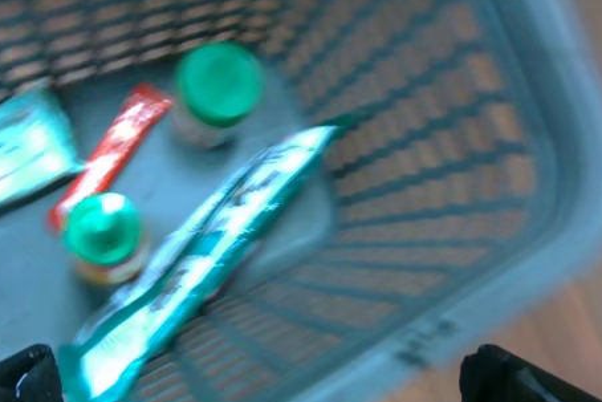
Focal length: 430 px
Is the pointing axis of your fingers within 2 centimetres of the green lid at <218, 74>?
no
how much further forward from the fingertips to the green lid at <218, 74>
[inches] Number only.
11.1
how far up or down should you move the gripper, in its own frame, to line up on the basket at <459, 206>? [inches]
2.2 down
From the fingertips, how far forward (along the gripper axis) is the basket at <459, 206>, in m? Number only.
0.204
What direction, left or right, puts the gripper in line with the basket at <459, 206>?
right
